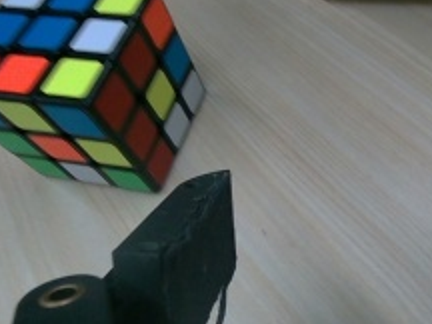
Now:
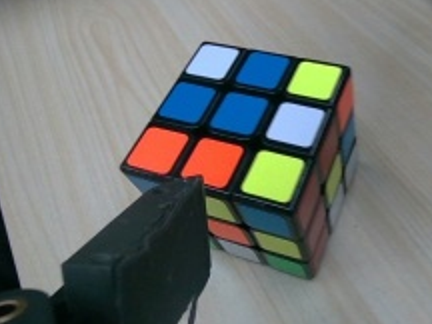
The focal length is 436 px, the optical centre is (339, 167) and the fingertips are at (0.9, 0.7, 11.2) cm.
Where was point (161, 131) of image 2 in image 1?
out of view
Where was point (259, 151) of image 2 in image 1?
[60, 59]
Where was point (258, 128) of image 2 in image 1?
[61, 41]
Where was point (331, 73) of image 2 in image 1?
out of view
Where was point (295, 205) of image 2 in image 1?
[92, 100]
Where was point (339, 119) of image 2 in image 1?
[148, 32]
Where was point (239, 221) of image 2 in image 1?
[56, 129]
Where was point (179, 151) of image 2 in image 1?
out of view
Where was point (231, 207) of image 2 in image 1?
[39, 112]
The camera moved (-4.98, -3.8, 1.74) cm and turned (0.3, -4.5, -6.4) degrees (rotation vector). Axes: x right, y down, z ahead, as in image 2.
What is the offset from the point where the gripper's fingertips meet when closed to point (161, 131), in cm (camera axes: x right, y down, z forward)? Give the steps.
Same point in image 1: out of view, so can't triangulate
Estimated depth ≈ 13.5 cm
Right of the camera = (x - centre x) × depth / focal length = (161 - 339) × 13.5 / 436 = -5.5 cm
Down from the camera = (y - centre y) × depth / focal length = (131 - 167) × 13.5 / 436 = -1.1 cm
Offset = (right, down, depth) - fingertips = (-5.5, -1.1, 13.5) - (0.9, 0.7, 11.2) = (-6.4, -1.8, 2.3) cm
Between the fingers? no
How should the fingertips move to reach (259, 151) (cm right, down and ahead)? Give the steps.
Same point in image 1: (60, 59)
Lens distortion: small
Without the rotation = (60, 59) rotated by (-0.3, 4.5, 6.4) degrees = (119, 39)
Parallax in x = 119 - 259 = -140 px
Pixels from centre = 119 - 339 = -220 px
Depth = (focal length × move right - pixels from centre × move ahead) / parallax = (436 × (-4.98) - (-220) × 1.74) / (-140) = (-2171.28 - (-382.8)) / (-140) = -1788.48 / (-140) = 12.8 cm
Right of the camera = (x - centre x) × depth / focal length = (259 - 339) × 12.8 / 436 = -2.3 cm
Down from the camera = (y - centre y) × depth / focal length = (151 - 167) × 12.8 / 436 = -0.5 cm
Offset = (right, down, depth) - fingertips = (-2.3, -0.5, 12.8) - (0.9, 0.7, 11.2) = (-3.2, -1.2, 1.6) cm
Between the fingers? no
